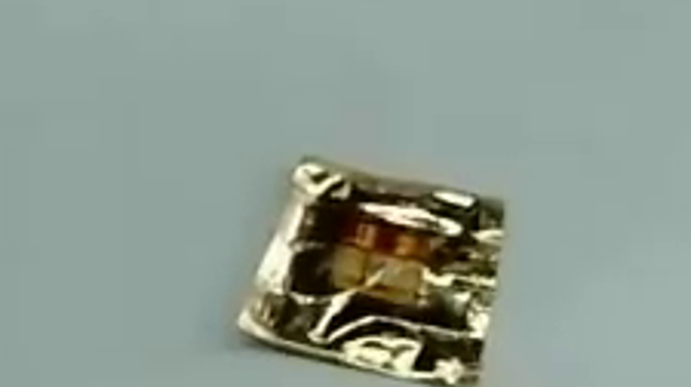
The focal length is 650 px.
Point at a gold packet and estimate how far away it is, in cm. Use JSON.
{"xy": [382, 268], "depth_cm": 17.7}
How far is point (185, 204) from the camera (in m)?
0.194
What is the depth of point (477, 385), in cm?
15.8
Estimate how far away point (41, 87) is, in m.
0.230
